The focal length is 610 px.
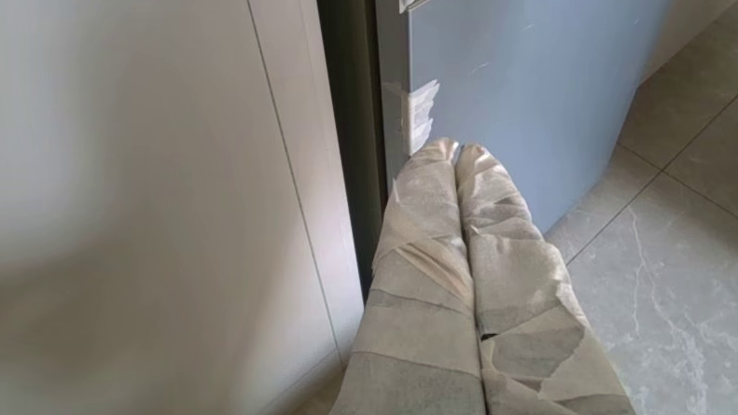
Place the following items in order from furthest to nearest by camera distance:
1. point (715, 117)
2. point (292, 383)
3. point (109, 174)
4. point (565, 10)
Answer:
point (715, 117) → point (292, 383) → point (565, 10) → point (109, 174)

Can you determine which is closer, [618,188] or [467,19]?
[467,19]

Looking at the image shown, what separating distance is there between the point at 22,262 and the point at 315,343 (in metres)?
0.537

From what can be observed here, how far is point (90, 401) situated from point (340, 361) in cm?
50.2

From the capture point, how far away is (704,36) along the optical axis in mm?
1532

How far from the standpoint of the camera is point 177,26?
0.418 m

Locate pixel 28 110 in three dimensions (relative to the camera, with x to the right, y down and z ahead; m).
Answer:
(-0.207, -0.059, 0.379)

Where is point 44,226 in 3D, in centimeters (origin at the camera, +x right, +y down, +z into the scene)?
(-22.8, 1.3, 44.0)

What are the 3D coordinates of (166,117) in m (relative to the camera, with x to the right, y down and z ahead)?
(-0.149, -0.067, 0.458)

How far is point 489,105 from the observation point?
2.280 feet

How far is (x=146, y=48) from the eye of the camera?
0.411 m

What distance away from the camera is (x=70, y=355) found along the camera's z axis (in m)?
0.543

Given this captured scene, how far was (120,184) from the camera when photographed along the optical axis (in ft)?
1.529

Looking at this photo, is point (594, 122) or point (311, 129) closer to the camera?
point (311, 129)

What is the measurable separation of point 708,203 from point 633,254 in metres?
0.223

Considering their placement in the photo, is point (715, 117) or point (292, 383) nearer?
point (292, 383)

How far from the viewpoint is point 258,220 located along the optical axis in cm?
62.4

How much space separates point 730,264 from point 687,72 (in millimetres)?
544

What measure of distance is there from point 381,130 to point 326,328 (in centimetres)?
38.9

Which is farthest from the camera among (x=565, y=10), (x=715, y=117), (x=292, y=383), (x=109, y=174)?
(x=715, y=117)

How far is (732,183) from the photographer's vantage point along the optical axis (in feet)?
4.185

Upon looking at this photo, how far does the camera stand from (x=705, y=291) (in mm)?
1141

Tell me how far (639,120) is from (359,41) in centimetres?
105.6
